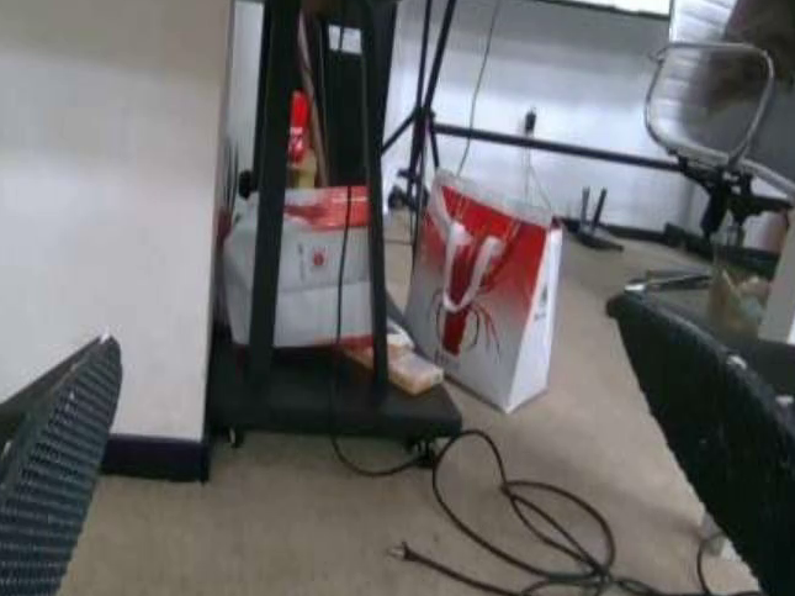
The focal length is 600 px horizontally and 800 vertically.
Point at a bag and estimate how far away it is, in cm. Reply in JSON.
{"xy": [481, 310], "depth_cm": 121.0}
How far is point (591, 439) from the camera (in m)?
1.159
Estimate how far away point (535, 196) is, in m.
2.971
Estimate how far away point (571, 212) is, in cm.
301.2
